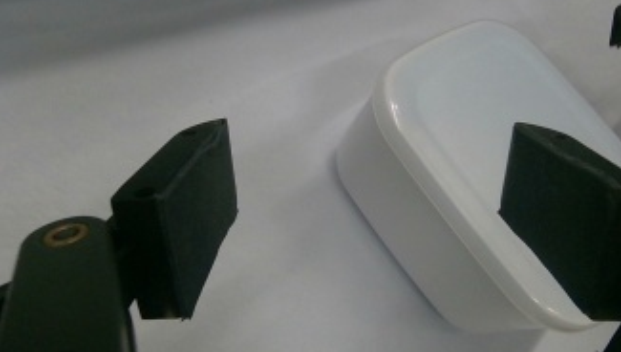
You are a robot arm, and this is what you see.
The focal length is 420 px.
By my estimate, the point at x=369, y=127 is 16.4 cm from the camera.
The point at x=104, y=25 sits 20.0 cm from the camera.
A string stretched from the point at x=369, y=127 to the point at x=88, y=48 would measure 13.2 cm.
Seen from the camera, the point at x=88, y=48 lies at a depth of 19.2 cm.
By my estimate, the point at x=413, y=238 is 17.5 cm from the camera.
The point at x=413, y=240 and the point at x=413, y=238 sit about 0.1 cm from each other.
